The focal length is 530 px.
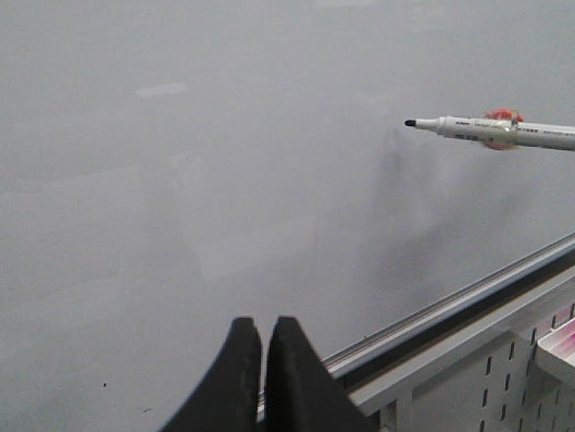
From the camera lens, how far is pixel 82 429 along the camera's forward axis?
0.301m

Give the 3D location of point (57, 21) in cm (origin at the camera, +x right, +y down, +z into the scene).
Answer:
(-10.3, -8.7, 23.6)

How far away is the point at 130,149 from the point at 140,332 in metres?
0.106

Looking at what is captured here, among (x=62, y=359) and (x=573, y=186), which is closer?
(x=62, y=359)

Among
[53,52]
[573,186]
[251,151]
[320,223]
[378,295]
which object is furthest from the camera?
[573,186]

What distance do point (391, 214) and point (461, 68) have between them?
0.121 m

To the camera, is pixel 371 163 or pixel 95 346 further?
pixel 371 163

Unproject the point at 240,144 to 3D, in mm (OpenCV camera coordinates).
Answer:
(-27, -42, 310)

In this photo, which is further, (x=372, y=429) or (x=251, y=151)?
(x=251, y=151)

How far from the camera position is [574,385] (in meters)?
0.594

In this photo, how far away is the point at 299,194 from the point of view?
34.7cm

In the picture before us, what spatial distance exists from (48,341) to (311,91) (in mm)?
205

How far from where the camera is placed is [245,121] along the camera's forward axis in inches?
12.12

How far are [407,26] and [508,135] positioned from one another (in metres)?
0.098

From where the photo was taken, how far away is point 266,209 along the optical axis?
0.335 meters

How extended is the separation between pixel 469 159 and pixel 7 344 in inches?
13.99

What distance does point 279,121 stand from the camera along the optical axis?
12.70 inches

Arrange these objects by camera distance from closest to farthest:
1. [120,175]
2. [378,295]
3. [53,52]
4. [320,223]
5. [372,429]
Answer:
1. [372,429]
2. [53,52]
3. [120,175]
4. [320,223]
5. [378,295]

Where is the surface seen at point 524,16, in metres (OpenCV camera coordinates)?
(0.188, -0.158, 0.435)

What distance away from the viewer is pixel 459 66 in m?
0.405

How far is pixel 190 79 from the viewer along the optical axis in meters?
0.281

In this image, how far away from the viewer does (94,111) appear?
25.6cm
